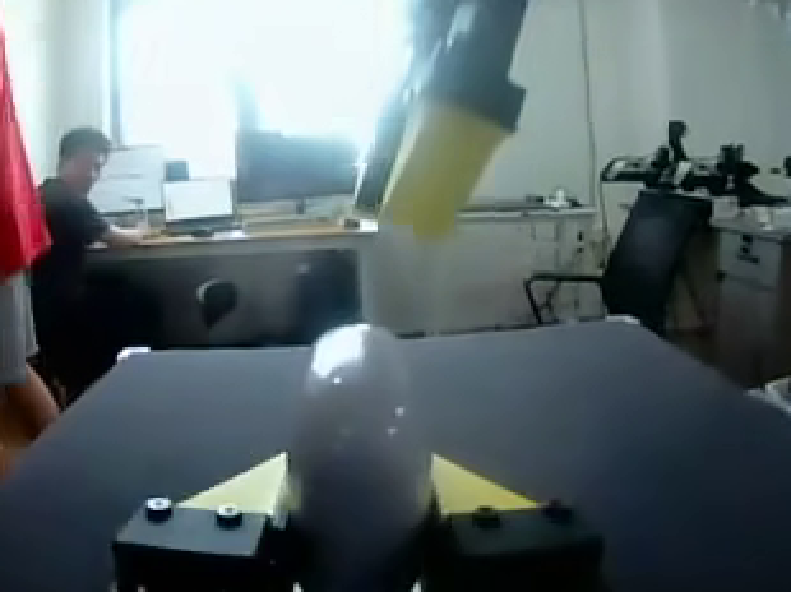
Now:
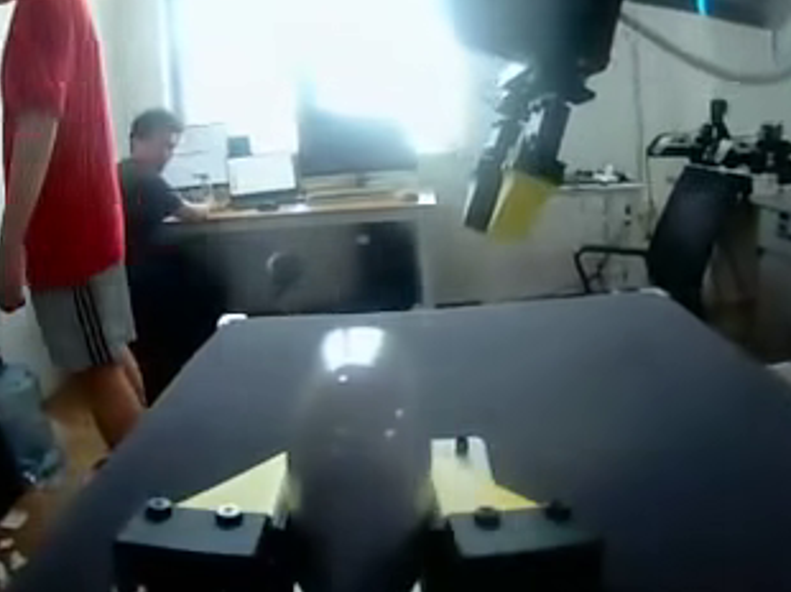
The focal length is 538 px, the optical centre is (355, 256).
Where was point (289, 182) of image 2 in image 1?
[226, 208]
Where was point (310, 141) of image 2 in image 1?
[248, 165]
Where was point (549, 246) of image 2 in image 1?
[498, 275]
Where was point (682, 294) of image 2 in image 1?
[648, 320]
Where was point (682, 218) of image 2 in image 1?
[639, 243]
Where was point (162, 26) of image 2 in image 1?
[103, 44]
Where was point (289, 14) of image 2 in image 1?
[232, 33]
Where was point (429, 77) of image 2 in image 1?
[374, 101]
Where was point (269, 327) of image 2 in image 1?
[173, 363]
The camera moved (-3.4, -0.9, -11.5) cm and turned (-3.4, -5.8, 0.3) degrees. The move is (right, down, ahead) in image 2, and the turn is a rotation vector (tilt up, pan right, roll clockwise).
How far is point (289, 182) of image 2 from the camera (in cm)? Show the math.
Match in image 1: (226, 208)
Lens distortion: small
With the camera's turn undone = (226, 208) rotated by (3.4, 5.8, -0.3) degrees = (281, 177)
Disparity in x = 281 - 289 = -8 px, too small to triangulate
Estimated depth ≈ 261.1 cm
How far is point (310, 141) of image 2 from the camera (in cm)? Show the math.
Match in image 1: (248, 165)
Lens distortion: small
With the camera's turn undone = (248, 165) rotated by (3.4, 5.8, -0.3) degrees = (302, 134)
Disparity in x = 302 - 310 = -8 px, too small to triangulate
Estimated depth ≈ 255.8 cm
